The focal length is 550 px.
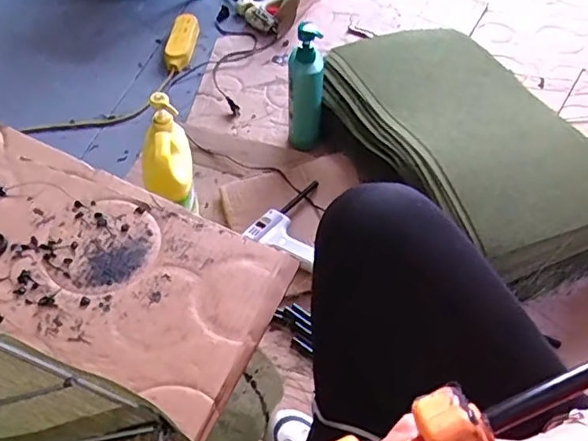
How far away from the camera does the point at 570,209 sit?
885 mm

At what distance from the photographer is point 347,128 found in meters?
1.03

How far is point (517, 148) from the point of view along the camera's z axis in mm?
936

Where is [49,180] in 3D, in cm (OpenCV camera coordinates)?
(-27.2, -4.5, 61.0)

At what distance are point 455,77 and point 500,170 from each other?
22.5cm

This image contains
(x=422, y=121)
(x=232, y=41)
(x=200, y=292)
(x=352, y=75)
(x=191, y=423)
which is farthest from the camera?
(x=232, y=41)

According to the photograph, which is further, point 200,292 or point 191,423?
point 200,292

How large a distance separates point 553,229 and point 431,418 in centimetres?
70.9

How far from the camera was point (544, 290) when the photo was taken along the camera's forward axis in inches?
36.70

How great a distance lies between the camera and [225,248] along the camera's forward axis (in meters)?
0.56

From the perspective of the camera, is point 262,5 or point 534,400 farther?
point 262,5

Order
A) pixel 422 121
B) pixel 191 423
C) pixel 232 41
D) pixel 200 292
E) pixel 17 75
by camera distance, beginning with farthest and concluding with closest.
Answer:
pixel 232 41 → pixel 17 75 → pixel 422 121 → pixel 200 292 → pixel 191 423

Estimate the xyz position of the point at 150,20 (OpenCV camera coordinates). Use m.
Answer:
(-0.372, -0.519, 1.434)

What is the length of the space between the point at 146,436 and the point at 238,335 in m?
0.18

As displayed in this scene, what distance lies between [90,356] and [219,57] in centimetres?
97.5

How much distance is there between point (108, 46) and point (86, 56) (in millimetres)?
65

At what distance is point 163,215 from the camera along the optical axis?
0.59 meters

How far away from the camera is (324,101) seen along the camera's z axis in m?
1.09

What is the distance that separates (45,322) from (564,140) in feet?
2.83

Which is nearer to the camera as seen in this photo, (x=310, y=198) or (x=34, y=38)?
(x=310, y=198)

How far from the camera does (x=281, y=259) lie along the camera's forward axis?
561mm

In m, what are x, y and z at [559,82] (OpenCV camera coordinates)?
(0.617, -0.321, 1.301)

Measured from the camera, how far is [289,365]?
0.84 metres
